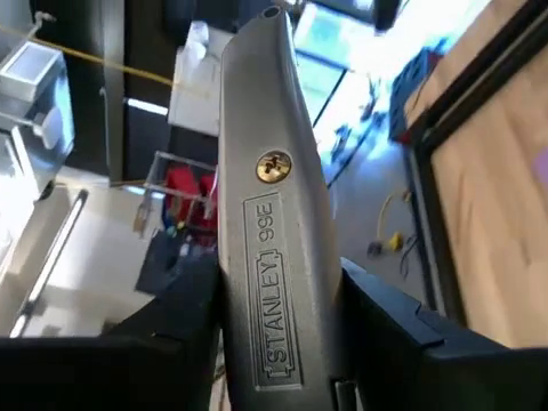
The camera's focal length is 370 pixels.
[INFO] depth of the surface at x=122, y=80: 133.7 in
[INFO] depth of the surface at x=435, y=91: 27.8 in
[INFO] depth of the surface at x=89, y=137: 152.1 in
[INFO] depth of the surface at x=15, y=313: 134.8 in
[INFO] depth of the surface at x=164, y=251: 115.7 in
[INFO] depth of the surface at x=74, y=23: 120.6 in
